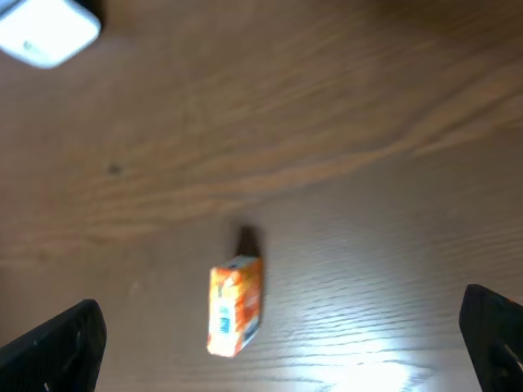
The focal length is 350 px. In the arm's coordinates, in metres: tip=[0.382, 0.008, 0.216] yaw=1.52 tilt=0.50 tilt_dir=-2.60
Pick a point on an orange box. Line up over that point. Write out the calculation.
Orange box: pixel (236, 277)
Going straight down, the gripper lands at: (349, 231)
Error right in the picture: about -0.085 m
Error up in the picture: about -0.036 m
Picture right, in the arm's axes = (cos(yaw), sin(yaw)) = (cos(1.52), sin(1.52)) = (0.051, 0.999)
Picture up, in the arm's axes = (-sin(yaw), cos(yaw)) = (-0.999, 0.051)
Move = error right * picture right + error up * picture up = -0.085 * (0.051, 0.999) + (-0.036) * (-0.999, 0.051) = (0.032, -0.087) m
Target = tip + move = (0.382, 0.008) + (0.032, -0.087) = (0.414, -0.079) m
Length of the move = sqrt(0.032^2 + (-0.087)^2) = 0.093 m
Lined up before moving (within 0.02 m)? 0.093 >= 0.02, so no
